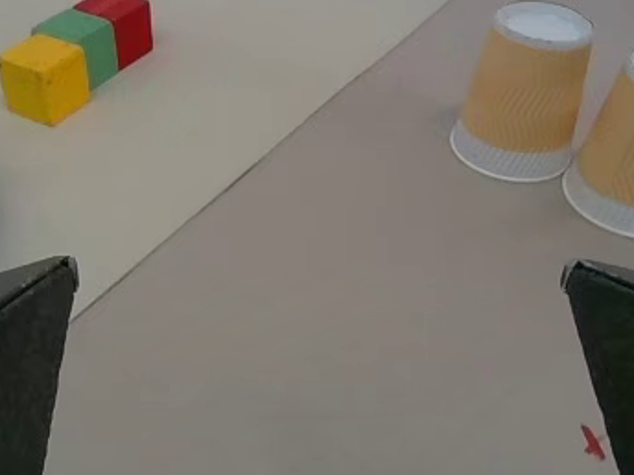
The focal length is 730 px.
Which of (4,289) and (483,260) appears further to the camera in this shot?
(483,260)

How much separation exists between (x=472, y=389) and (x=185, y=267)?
0.488 ft

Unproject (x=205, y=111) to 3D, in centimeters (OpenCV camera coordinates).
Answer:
(-7.4, -8.3, 47.7)

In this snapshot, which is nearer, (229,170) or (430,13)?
(229,170)

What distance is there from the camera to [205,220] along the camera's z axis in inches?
15.45

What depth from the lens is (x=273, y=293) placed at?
13.92 inches

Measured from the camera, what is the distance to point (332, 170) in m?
0.435

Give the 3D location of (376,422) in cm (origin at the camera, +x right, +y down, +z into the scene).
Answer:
(2.4, 7.6, 30.0)

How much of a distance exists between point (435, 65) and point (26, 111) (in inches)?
11.42

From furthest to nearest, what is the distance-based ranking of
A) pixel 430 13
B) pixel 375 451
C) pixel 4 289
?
1. pixel 430 13
2. pixel 375 451
3. pixel 4 289

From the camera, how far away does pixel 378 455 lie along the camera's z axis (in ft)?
0.947

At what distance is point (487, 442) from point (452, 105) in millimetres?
266

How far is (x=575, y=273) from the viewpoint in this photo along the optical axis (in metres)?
0.101

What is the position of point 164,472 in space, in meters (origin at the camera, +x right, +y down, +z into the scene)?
(-0.058, 0.090, 0.276)

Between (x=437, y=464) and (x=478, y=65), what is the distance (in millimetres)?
237

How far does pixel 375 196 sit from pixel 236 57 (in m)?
0.184

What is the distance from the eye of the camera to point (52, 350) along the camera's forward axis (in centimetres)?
9.1

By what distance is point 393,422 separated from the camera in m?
0.301

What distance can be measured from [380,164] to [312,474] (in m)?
0.214

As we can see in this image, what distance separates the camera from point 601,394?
96mm

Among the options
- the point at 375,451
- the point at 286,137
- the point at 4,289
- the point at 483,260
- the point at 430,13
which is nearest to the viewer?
the point at 4,289

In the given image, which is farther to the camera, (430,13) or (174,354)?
(430,13)

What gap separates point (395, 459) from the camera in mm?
288
